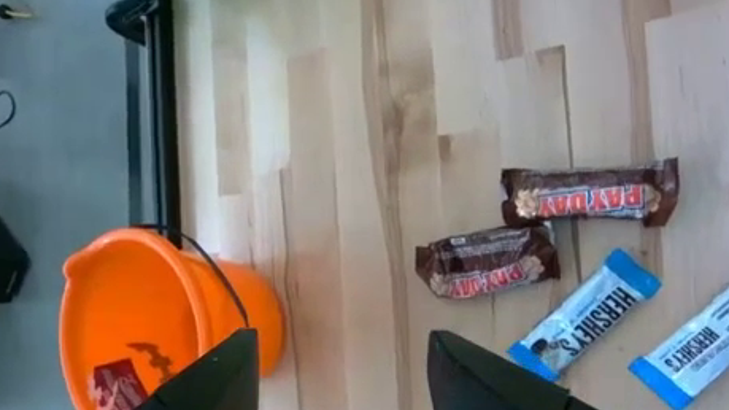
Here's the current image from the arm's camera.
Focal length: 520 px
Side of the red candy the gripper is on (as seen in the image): right
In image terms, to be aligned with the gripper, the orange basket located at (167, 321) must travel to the right.
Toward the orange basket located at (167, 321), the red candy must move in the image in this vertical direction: up.
